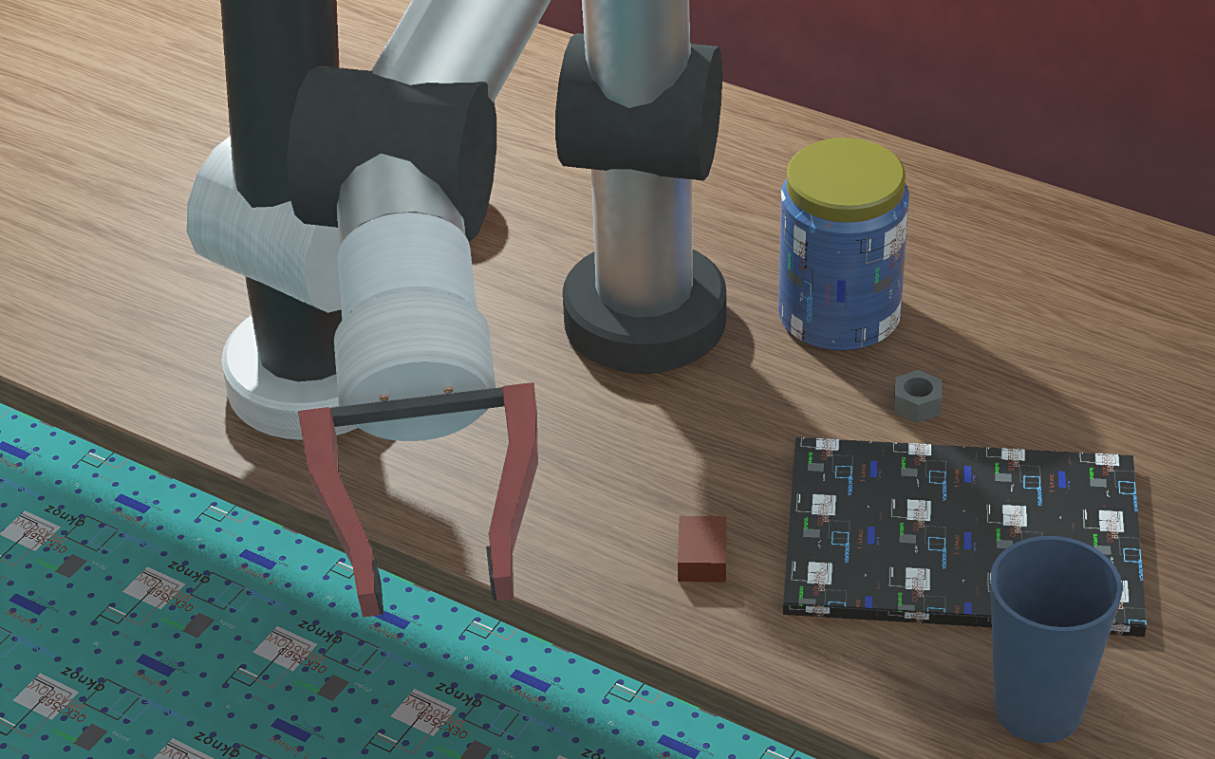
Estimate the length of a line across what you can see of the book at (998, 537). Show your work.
Real span ≈ 22.8 cm
Edges: (789, 524), (1139, 546)
Span in pixels = sqrt((1139 - 789)^2 + (546 - 524)^2) = 351 px
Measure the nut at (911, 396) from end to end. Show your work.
Real span ≈ 3.2 cm
Edges: (894, 396), (941, 396)
Span in pixels = 941 - 894 = 47 px
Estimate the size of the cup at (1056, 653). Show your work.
Real span ≈ 12.7 cm
Edges: (1056, 536), (1056, 741)
Span in pixels = 741 - 536 = 205 px
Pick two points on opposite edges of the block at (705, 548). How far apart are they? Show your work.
Real span ≈ 3.1 cm
Edges: (678, 548), (725, 549)
Span in pixels = sqrt((725 - 678)^2 + (549 - 548)^2) = 47 px
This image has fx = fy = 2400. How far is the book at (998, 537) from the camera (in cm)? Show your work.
Depth = focal length * real span / span in pixels = 2400 * 22.8 / 351 = 155.9 cm
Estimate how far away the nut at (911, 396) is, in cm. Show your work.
Depth = focal length * real span / span in pixels = 2400 * 3.2 / 47 = 163.4 cm
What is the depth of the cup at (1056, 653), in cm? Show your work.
Depth = focal length * real span / span in pixels = 2400 * 12.7 / 205 = 148.7 cm
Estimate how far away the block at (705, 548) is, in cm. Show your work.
Depth = focal length * real span / span in pixels = 2400 * 3.1 / 47 = 158.3 cm
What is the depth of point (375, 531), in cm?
160.5
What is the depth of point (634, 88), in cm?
157.4
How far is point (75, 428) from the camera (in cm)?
171.9
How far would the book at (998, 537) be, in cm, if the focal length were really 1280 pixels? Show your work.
Depth = focal length * real span / span in pixels = 1280 * 22.8 / 351 = 83.1 cm
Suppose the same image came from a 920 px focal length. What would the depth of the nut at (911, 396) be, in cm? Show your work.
Depth = focal length * real span / span in pixels = 920 * 3.2 / 47 = 62.6 cm
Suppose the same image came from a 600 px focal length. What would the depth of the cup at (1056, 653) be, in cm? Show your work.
Depth = focal length * real span / span in pixels = 600 * 12.7 / 205 = 37.2 cm
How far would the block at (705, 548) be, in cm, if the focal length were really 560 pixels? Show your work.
Depth = focal length * real span / span in pixels = 560 * 3.1 / 47 = 36.9 cm
